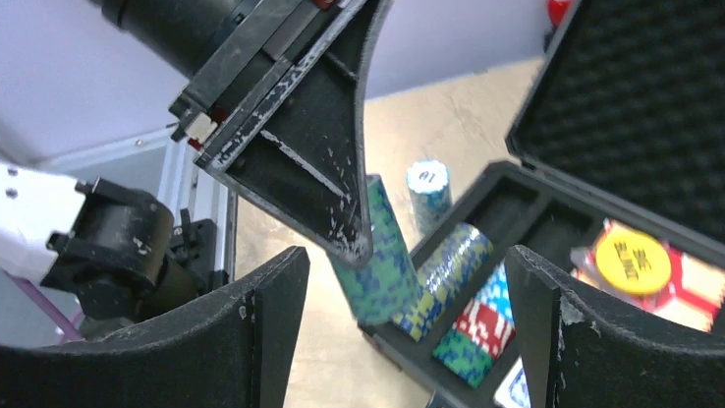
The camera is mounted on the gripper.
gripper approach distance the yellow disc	0.08 meters.
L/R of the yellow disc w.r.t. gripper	Right.
